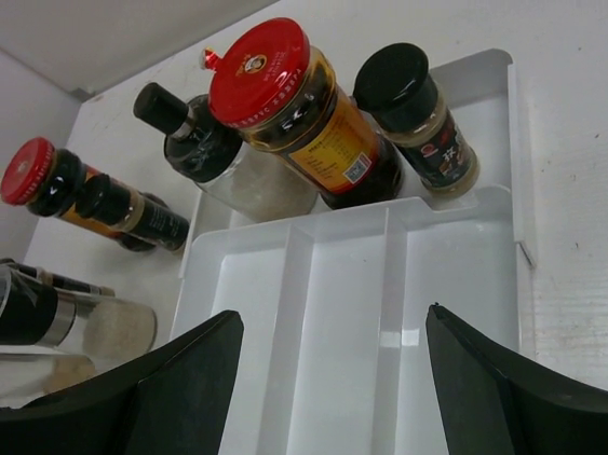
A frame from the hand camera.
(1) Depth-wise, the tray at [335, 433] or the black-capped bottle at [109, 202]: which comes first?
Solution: Checking the tray at [335, 433] against the black-capped bottle at [109, 202], the one with less depth is the tray.
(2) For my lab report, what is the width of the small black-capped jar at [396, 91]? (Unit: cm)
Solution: The true width of the small black-capped jar at [396, 91] is 3.6 centimetres.
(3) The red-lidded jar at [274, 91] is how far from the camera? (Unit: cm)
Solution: Relative to the camera, the red-lidded jar at [274, 91] sits at a depth of 21.0 centimetres.
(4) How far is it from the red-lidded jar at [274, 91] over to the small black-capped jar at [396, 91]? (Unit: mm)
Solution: From the red-lidded jar at [274, 91] to the small black-capped jar at [396, 91] it is 60 millimetres.
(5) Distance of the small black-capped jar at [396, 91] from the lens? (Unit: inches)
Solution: From the lens, the small black-capped jar at [396, 91] is about 8.2 inches away.
